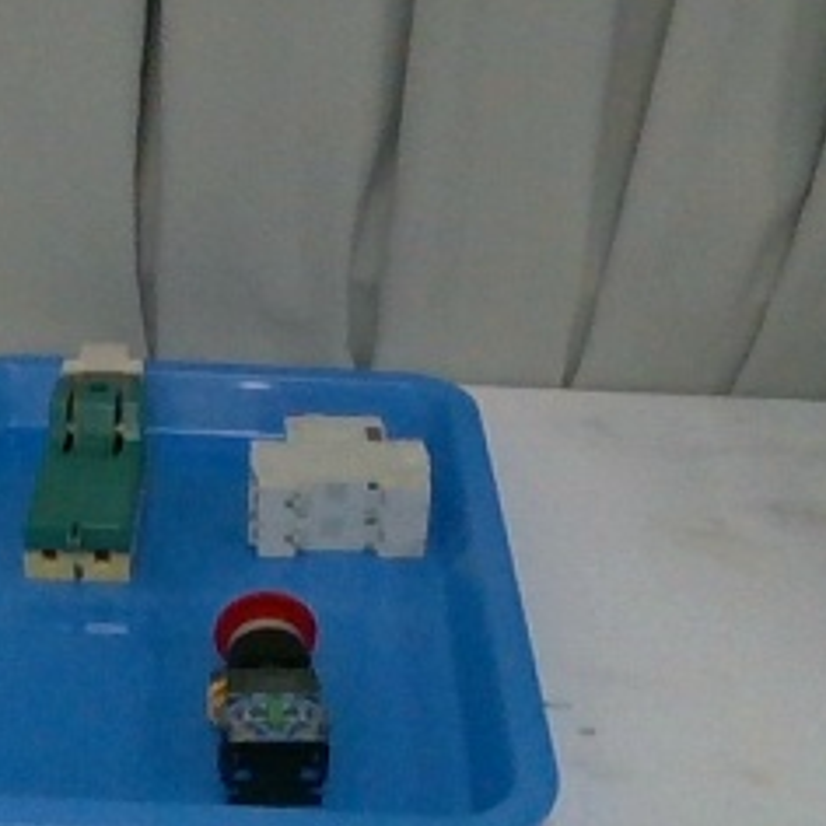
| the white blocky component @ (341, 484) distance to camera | 59 centimeters |
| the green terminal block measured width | 4 centimeters |
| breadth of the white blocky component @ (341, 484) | 8 centimeters |
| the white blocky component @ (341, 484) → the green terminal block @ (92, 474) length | 11 centimeters |
